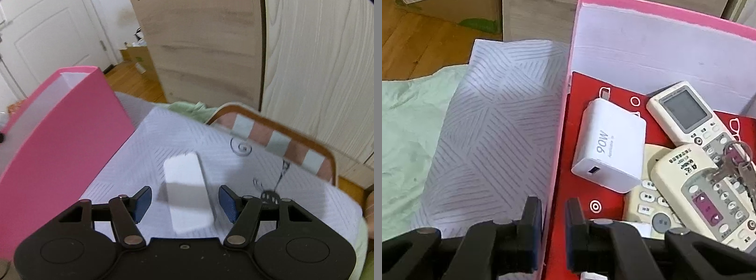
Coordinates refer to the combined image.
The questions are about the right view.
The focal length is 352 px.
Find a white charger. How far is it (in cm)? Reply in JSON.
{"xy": [609, 152], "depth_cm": 24.3}
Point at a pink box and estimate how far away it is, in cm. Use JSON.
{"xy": [684, 16], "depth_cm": 26.7}
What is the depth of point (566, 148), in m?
0.263
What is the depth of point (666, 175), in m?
0.248
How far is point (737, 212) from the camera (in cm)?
23.3
